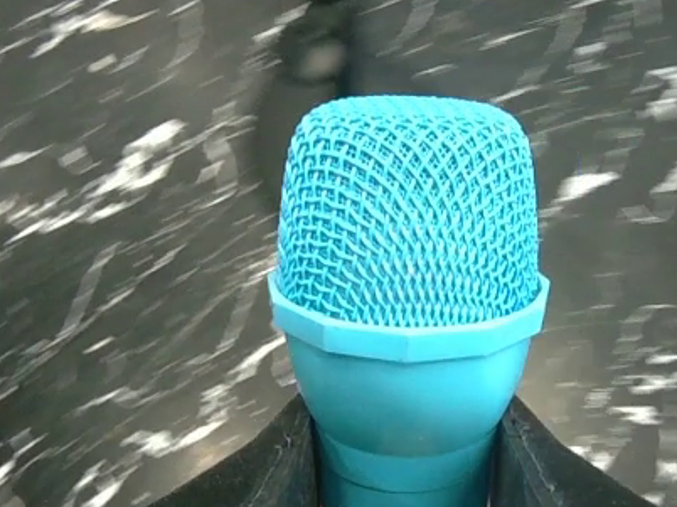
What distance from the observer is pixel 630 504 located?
0.256 ft

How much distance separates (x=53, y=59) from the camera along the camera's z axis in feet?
1.363

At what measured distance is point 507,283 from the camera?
0.105m

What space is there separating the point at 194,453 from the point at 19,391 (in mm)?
102

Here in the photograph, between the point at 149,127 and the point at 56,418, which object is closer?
the point at 56,418

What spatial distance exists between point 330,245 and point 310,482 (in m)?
0.040

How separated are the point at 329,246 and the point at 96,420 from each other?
30.8cm

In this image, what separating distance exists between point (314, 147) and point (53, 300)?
0.318 metres

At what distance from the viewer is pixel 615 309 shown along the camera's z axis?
36.3cm

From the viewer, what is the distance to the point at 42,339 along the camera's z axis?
381 millimetres

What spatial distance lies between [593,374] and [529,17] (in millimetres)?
218

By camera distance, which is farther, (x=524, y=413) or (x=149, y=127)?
(x=149, y=127)

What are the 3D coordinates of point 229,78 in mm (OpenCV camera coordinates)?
(-62, -101, 407)

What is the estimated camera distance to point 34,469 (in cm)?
36.6

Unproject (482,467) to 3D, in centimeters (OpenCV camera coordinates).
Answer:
(2.7, 4.0, 11.9)

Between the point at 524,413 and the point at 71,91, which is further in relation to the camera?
the point at 71,91

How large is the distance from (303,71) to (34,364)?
8.84 inches

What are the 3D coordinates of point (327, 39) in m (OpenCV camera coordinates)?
(-0.005, -0.126, 0.408)

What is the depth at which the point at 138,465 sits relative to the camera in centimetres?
36.3

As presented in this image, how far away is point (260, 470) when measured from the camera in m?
0.095

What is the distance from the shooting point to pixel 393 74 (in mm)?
401

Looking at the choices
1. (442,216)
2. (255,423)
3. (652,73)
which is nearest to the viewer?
(442,216)

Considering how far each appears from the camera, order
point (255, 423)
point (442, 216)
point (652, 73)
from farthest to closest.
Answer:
point (652, 73)
point (255, 423)
point (442, 216)
